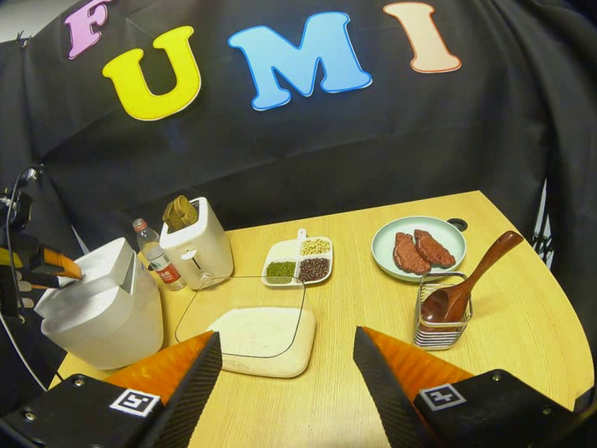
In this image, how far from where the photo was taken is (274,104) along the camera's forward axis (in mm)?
659

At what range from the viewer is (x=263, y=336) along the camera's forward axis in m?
0.43

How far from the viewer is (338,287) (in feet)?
1.67

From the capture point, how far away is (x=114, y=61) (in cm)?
51.9

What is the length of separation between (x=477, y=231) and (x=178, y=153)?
842 millimetres

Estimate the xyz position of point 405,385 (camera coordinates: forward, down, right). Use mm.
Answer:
(79, 71, 43)

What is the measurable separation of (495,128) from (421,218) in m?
0.47

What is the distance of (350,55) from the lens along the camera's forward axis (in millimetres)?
582

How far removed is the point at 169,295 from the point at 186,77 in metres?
0.67

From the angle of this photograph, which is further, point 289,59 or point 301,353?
point 289,59

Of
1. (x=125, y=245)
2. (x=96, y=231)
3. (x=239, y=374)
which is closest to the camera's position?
(x=239, y=374)

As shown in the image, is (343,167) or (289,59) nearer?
(289,59)

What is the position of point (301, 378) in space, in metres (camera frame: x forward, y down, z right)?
(0.346, 0.268, 0.008)

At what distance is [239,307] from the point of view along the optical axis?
50.9 cm

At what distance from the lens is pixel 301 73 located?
24.15 inches

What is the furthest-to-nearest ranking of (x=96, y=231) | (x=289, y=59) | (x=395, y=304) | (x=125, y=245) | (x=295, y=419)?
(x=96, y=231) → (x=289, y=59) → (x=125, y=245) → (x=395, y=304) → (x=295, y=419)

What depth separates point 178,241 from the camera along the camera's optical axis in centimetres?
50.1

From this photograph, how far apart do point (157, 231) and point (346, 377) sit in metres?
0.81

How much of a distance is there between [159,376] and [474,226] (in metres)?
0.66

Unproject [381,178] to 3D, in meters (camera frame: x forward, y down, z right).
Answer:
(0.766, -0.156, 0.251)

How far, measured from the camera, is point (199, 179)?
2.509 feet

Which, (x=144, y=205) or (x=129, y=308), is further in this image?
(x=144, y=205)

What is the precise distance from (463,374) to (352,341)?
13.58 inches
